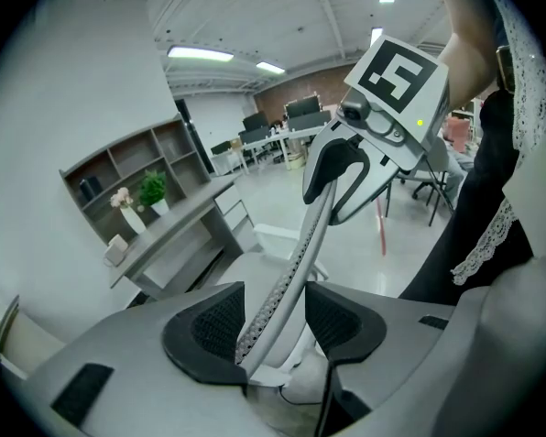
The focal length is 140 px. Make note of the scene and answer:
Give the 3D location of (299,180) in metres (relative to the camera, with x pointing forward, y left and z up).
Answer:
(2.353, -0.459, 0.659)

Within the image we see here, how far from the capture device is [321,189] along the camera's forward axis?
0.179 metres

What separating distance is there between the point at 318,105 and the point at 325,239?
7.296 feet

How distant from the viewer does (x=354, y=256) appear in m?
0.942

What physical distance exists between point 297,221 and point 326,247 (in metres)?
0.510

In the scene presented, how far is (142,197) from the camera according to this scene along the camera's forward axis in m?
0.645

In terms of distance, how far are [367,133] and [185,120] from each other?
4.620 meters

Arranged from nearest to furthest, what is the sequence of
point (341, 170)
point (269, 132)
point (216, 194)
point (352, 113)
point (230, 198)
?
1. point (352, 113)
2. point (341, 170)
3. point (216, 194)
4. point (230, 198)
5. point (269, 132)

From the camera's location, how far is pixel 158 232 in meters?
0.587

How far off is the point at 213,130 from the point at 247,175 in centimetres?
201.8

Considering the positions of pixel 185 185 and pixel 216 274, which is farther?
pixel 216 274

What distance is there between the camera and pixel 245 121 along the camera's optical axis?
8.824ft

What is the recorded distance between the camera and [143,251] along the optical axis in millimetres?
478

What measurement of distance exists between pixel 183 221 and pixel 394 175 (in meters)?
0.806

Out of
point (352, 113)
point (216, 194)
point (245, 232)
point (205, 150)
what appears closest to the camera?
point (352, 113)

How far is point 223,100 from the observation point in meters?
3.742

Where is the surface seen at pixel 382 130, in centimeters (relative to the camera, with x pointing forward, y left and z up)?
(9.2, -9.8, 7.8)

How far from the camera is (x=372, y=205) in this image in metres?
1.291

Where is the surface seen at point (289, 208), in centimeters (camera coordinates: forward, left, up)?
(177.5, -20.8, 13.0)

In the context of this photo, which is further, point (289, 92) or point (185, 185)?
point (289, 92)

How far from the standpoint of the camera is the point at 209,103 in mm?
3372

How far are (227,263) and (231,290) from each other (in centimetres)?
134.4

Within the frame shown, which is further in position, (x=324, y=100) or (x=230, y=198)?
(x=324, y=100)
